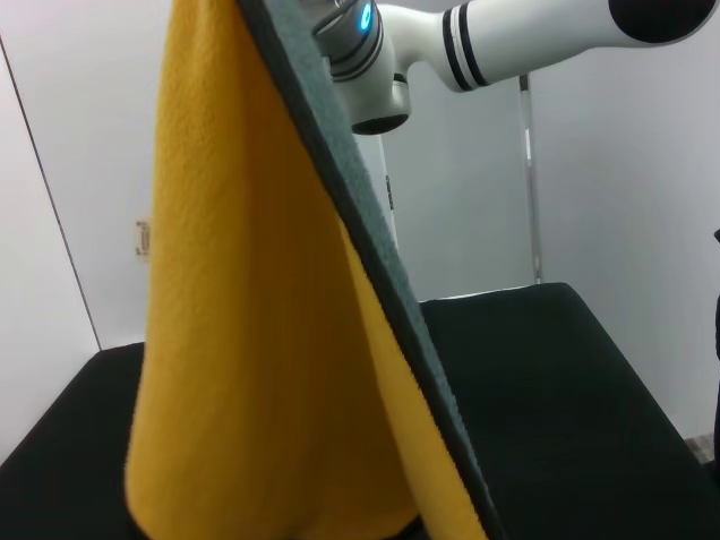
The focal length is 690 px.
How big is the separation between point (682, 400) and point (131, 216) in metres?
1.31

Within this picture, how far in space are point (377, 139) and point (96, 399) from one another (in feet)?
1.36

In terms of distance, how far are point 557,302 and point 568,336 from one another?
0.08 metres

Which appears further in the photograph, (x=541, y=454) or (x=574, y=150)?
(x=574, y=150)

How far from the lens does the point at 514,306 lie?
794 millimetres

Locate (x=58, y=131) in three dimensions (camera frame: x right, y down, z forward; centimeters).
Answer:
(-32.5, -14.9, 74.9)

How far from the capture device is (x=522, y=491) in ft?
1.66

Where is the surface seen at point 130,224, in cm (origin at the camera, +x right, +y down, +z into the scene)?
(-26.2, -5.2, 79.0)

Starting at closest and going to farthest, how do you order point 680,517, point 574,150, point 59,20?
point 680,517
point 59,20
point 574,150

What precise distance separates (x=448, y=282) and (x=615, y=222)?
35.1 centimetres

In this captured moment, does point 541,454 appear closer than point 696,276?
Yes

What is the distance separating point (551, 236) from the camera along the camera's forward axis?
1.41 metres

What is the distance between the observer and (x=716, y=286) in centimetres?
146.9

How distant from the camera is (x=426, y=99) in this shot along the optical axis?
1.28 meters

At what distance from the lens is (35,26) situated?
71.1 cm

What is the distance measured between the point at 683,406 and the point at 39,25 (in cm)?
148.3

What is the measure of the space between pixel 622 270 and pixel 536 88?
42.9cm

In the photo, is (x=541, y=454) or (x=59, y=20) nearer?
(x=541, y=454)

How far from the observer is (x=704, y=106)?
1307 millimetres

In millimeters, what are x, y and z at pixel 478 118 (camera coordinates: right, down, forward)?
(222, -285, 1301)

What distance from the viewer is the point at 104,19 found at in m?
0.71

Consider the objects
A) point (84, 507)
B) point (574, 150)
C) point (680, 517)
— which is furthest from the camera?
point (574, 150)

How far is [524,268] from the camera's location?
4.719 feet
